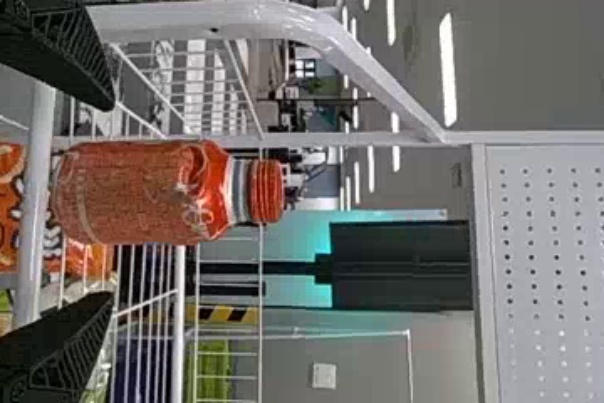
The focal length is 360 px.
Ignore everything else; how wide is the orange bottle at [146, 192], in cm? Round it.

about 6 centimetres

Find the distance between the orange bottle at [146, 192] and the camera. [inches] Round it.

about 8 inches

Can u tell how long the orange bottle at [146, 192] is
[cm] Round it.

about 13 centimetres

